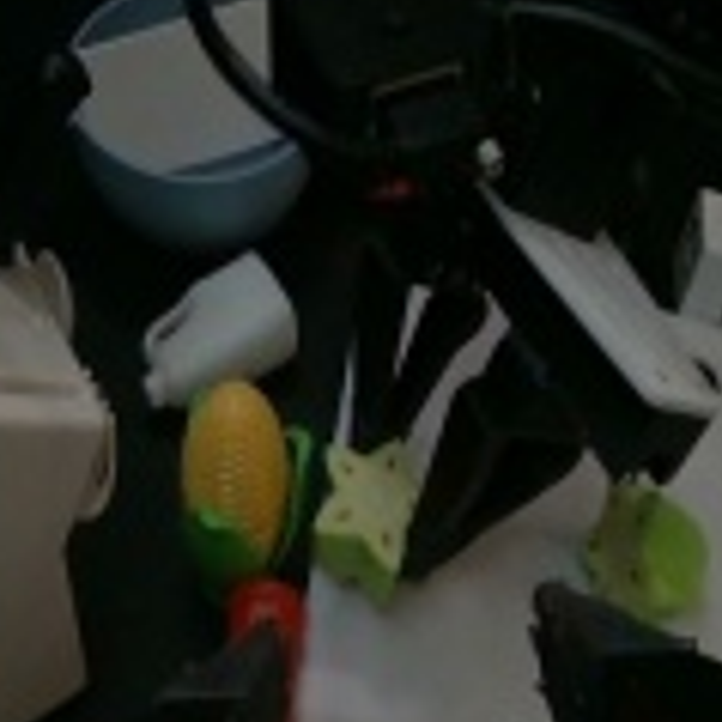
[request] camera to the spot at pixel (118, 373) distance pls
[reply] approx. 17.1 inches
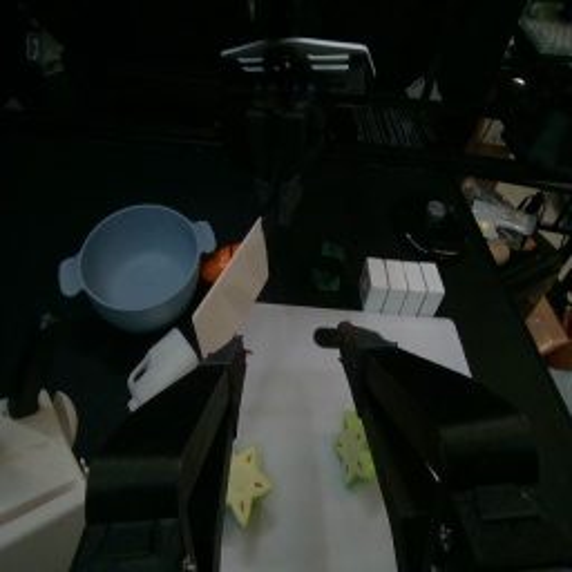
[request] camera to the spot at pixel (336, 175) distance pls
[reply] approx. 23.2 inches
